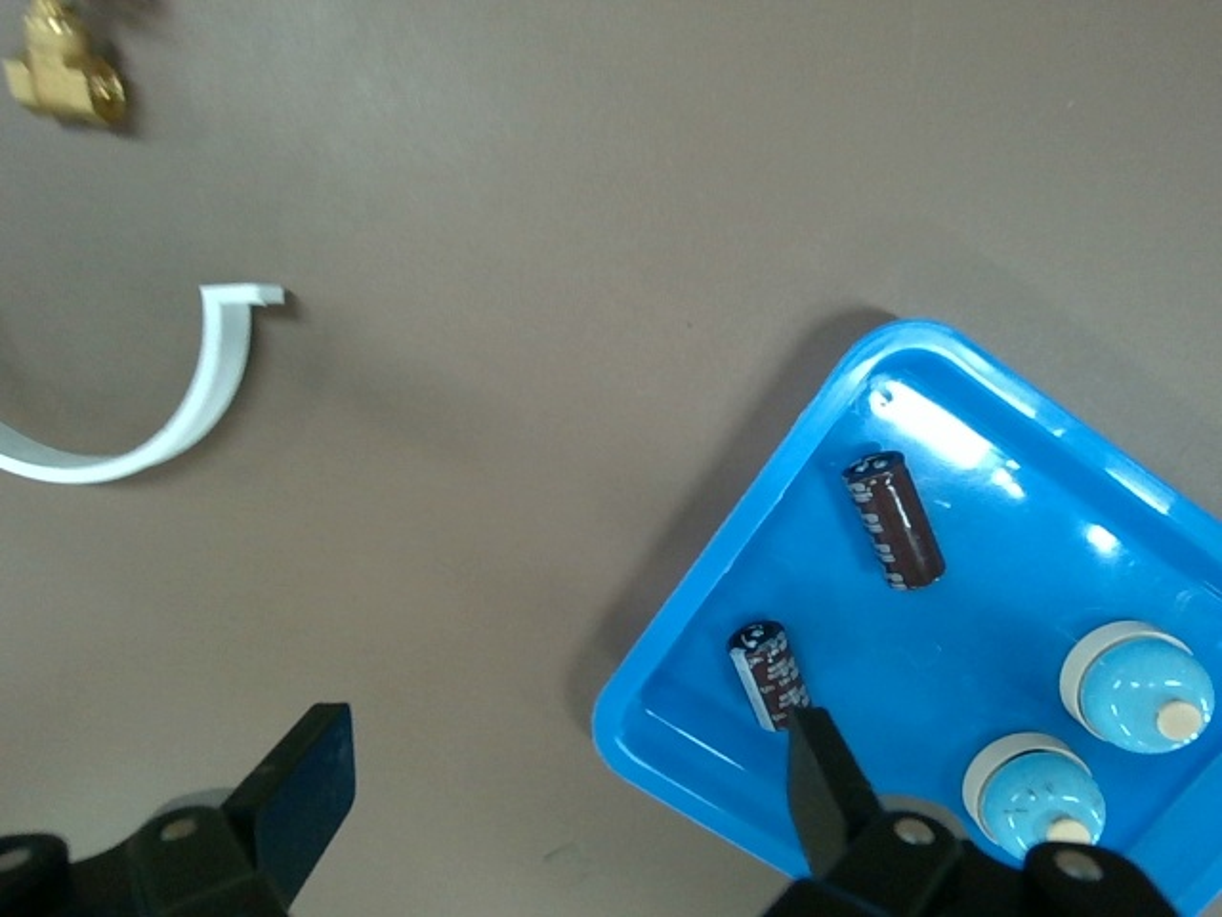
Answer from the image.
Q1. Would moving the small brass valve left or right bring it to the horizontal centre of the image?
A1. right

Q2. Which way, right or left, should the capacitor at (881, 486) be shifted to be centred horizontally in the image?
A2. left

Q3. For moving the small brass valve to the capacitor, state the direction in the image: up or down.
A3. down

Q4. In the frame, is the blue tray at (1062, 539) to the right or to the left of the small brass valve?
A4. right

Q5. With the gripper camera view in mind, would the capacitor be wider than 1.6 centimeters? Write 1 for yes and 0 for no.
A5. 1

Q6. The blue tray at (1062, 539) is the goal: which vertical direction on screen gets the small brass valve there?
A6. down

